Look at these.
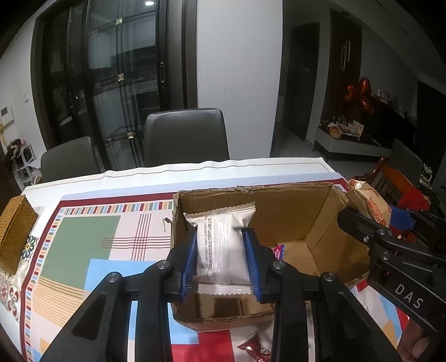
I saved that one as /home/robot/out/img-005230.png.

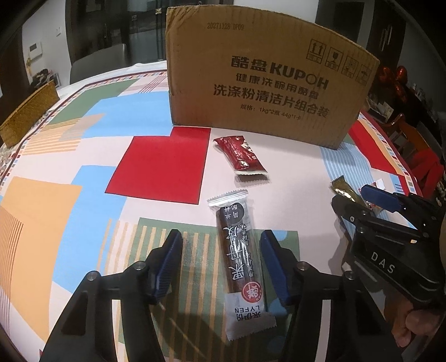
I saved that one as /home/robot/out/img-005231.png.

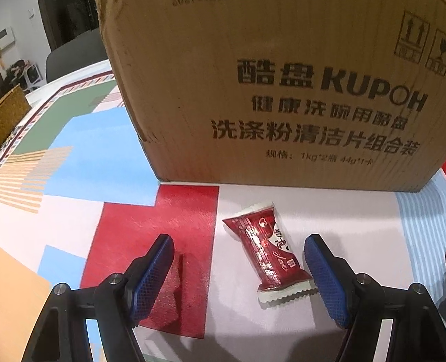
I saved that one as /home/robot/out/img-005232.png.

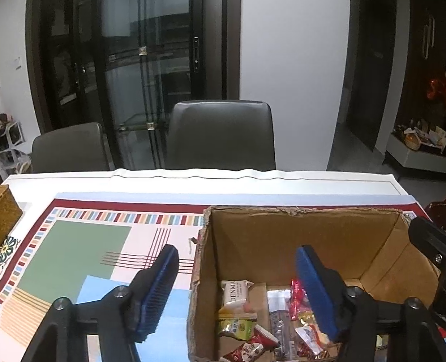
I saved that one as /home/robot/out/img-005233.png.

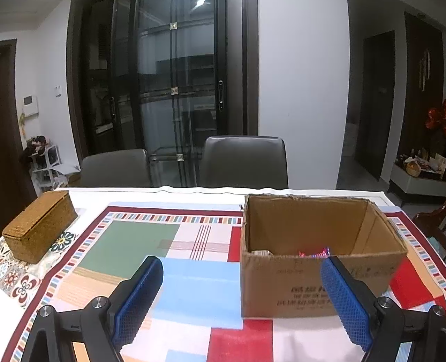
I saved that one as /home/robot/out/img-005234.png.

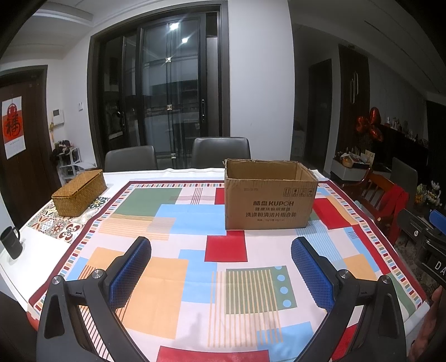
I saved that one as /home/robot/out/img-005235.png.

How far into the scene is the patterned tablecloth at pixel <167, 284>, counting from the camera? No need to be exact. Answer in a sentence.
In camera coordinates, the patterned tablecloth at pixel <167, 284> has a depth of 30 centimeters.
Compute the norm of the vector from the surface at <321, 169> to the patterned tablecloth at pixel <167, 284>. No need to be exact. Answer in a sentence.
Measured in 3D, the distance from the surface at <321, 169> to the patterned tablecloth at pixel <167, 284> is 314 centimeters.
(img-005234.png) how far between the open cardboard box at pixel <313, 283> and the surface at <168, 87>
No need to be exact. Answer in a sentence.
The real-world distance between the open cardboard box at pixel <313, 283> and the surface at <168, 87> is approximately 152 centimeters.
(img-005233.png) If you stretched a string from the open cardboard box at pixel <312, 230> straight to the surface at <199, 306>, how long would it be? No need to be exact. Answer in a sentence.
The 3D distance between the open cardboard box at pixel <312, 230> and the surface at <199, 306> comes to 14 centimeters.
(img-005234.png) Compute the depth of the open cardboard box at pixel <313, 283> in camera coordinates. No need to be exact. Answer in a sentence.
The distance from the camera to the open cardboard box at pixel <313, 283> is 23 centimeters.
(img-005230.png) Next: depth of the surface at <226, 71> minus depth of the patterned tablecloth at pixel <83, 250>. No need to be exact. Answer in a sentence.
The depth of the surface at <226, 71> exceeds that of the patterned tablecloth at pixel <83, 250> by 67 centimeters.
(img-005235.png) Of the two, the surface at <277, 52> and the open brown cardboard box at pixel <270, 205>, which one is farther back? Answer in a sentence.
Of the surface at <277, 52> and the open brown cardboard box at pixel <270, 205>, the more remote from the camera is the surface at <277, 52>.
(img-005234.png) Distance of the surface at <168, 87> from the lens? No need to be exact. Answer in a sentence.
The picture puts the surface at <168, 87> at a depth of 141 centimeters.
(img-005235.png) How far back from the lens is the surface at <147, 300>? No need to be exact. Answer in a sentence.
In camera coordinates, the surface at <147, 300> has a depth of 26 centimeters.
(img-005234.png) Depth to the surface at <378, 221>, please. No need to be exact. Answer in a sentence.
Looking through the camera, the surface at <378, 221> is about 29 centimeters away.
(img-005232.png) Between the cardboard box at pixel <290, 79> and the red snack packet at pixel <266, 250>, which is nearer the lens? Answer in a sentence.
Looking at the red snack packet at pixel <266, 250> and the cardboard box at pixel <290, 79>, what sits nearer the lens is the cardboard box.
